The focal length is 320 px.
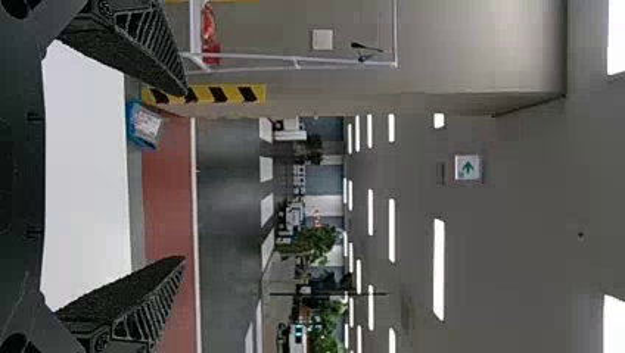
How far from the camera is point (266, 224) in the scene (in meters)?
7.32

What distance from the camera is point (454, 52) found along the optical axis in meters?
1.98

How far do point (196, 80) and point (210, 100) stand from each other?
14.5cm

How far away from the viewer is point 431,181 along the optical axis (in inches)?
171.62

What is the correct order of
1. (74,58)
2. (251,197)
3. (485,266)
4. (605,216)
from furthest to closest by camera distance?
(251,197)
(485,266)
(605,216)
(74,58)

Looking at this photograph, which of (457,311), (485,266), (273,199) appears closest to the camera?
(485,266)

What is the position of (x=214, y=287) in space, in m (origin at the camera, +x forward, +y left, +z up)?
(3.630, 1.120, -1.287)

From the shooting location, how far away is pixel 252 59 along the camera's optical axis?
1967 millimetres

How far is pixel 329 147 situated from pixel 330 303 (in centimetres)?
651.4

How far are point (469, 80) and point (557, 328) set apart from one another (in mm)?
1743

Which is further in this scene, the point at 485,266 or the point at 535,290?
the point at 485,266

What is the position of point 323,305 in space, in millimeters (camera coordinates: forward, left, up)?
(13265, -454, -5432)

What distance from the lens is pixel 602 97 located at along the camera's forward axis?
174.8cm

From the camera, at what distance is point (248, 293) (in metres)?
5.31

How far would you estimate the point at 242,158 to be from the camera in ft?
16.61

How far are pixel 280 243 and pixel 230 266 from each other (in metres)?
4.89

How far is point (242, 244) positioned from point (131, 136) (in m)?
3.40

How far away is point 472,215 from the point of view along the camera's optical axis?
3.22 meters

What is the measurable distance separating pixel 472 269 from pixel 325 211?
33.919ft

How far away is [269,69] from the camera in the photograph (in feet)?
6.19

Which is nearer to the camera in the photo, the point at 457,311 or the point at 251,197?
the point at 457,311

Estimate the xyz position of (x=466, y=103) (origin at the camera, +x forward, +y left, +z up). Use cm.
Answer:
(228.9, -110.8, 51.6)
